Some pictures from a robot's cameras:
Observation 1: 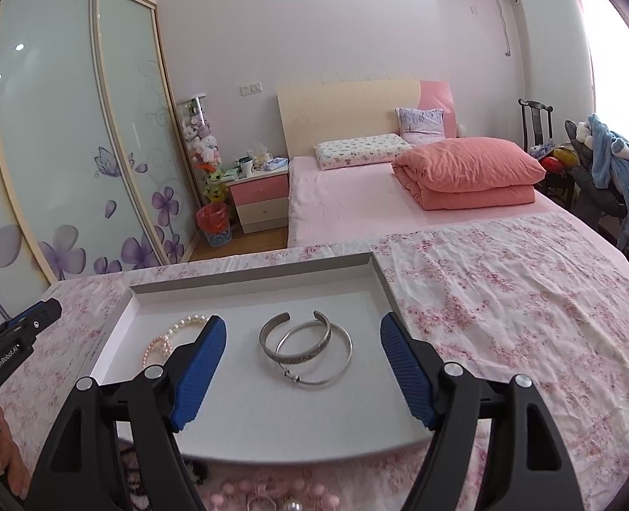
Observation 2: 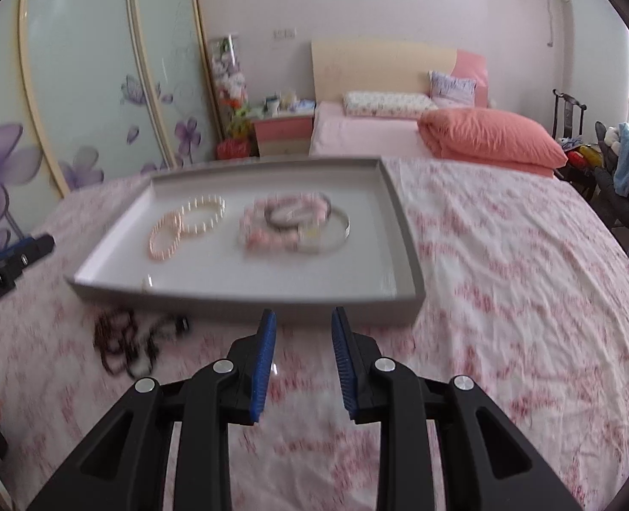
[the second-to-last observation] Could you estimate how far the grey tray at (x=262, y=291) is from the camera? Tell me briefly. 300 mm from the camera.
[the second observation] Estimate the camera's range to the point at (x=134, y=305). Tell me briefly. It's 176 mm away.
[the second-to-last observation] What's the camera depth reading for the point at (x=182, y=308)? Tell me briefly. About 294 mm.
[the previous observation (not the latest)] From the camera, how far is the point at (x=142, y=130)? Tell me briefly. I'd say 1332 mm.
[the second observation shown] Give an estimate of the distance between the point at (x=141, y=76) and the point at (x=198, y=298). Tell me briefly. That's roughly 1616 mm.
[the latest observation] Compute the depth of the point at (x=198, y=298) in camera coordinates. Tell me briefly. That's 153 mm.
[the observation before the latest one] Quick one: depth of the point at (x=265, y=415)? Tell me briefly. Depth: 178 mm.
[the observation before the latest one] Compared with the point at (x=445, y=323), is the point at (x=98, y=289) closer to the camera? No.
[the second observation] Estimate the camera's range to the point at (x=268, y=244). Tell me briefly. I'd estimate 227 mm.
